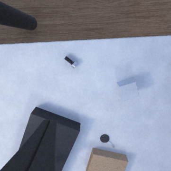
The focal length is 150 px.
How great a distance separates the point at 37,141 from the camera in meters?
0.089

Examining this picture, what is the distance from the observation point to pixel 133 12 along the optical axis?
3.110 feet

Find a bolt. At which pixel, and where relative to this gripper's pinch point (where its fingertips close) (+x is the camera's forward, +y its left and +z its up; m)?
(71, 62), offset (0.257, 0.008, 0.089)

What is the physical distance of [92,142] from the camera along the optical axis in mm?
456

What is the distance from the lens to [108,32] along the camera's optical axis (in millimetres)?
982

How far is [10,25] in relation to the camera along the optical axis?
694 millimetres

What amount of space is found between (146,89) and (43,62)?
28.6 centimetres

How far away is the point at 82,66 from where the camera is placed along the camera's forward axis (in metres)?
0.390

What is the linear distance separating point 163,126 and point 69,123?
27.4 cm

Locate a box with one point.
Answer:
(106, 161)

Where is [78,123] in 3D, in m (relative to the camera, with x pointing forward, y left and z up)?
(0.428, 0.020, -0.111)

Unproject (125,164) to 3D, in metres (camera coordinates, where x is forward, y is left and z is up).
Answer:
(0.442, -0.117, -0.233)

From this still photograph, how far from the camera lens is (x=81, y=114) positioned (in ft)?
1.408

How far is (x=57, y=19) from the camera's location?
0.961 metres

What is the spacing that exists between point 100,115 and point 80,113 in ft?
0.190

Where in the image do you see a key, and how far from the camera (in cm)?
(106, 139), 44.9 cm

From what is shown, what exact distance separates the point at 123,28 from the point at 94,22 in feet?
0.635
